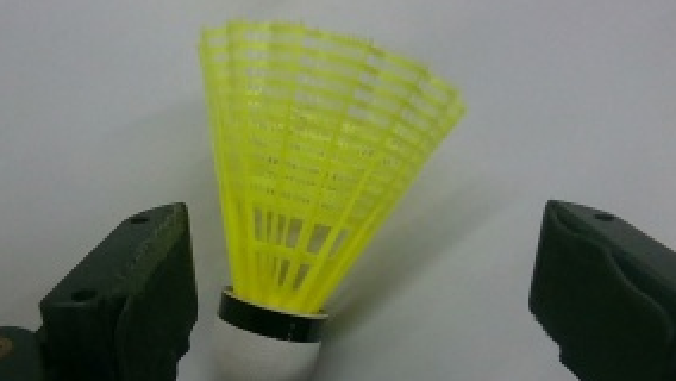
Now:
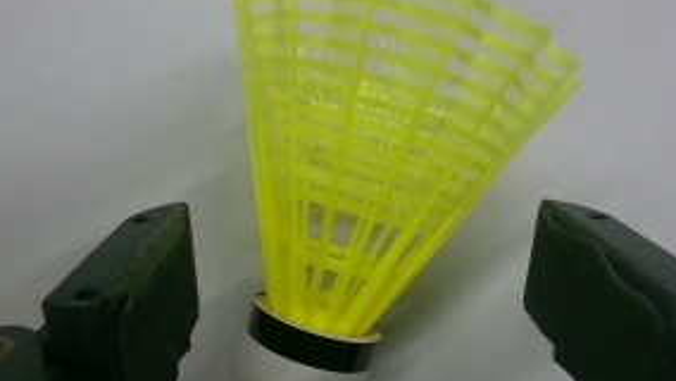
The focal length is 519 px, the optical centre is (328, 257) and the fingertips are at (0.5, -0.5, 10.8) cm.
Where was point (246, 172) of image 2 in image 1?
[212, 190]
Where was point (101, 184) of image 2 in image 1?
[90, 206]
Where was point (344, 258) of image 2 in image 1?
[293, 249]
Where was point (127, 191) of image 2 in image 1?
[112, 211]
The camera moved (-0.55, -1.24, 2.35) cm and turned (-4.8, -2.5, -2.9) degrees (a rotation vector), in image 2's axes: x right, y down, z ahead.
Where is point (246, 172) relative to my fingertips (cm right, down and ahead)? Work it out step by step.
Same point in image 1: (212, 190)
Lens distortion: small
Corrected for the turn = (212, 190) rotated by (4.8, 2.5, 2.9) degrees = (239, 141)
Disparity in y = 141 - 172 = -31 px
Pixels from centre = 141 - 257 = -116 px
Depth = (focal length × move down - pixels from centre × move ahead) / disparity = (519 × (-1.24) - (-116) × 2.35) / (-31) = (-643.56 - (-272.6)) / (-31) = -370.96 / (-31) = 12.0 cm
Right of the camera = (x - centre x) × depth / focal length = (246 - 328) × 12.0 / 519 = -1.9 cm
Down from the camera = (y - centre y) × depth / focal length = (172 - 257) × 12.0 / 519 = -2.0 cm
Offset = (right, down, depth) - fingertips = (-1.9, -2.0, 12.0) - (0.5, -0.5, 10.8) = (-2.4, -1.5, 1.2) cm
Would closing now pinch that exact spot? no
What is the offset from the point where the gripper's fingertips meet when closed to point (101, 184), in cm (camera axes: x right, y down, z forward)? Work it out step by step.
Same point in image 1: (90, 206)
Lens distortion: small
Corrected for the turn = (90, 206) rotated by (4.8, 2.5, 2.9) degrees = (118, 152)
Disparity in y = 152 - 184 = -32 px
Pixels from centre = 152 - 257 = -105 px
Depth = (focal length × move down - pixels from centre × move ahead) / disparity = (519 × (-1.24) - (-105) × 2.35) / (-32) = (-643.56 - (-246.75)) / (-32) = -396.81 / (-32) = 12.4 cm
Right of the camera = (x - centre x) × depth / focal length = (101 - 328) × 12.4 / 519 = -5.4 cm
Down from the camera = (y - centre y) × depth / focal length = (184 - 257) × 12.4 / 519 = -1.7 cm
Offset = (right, down, depth) - fingertips = (-5.4, -1.7, 12.4) - (0.5, -0.5, 10.8) = (-5.9, -1.2, 1.6) cm
Would closing now pinch that exact spot? no
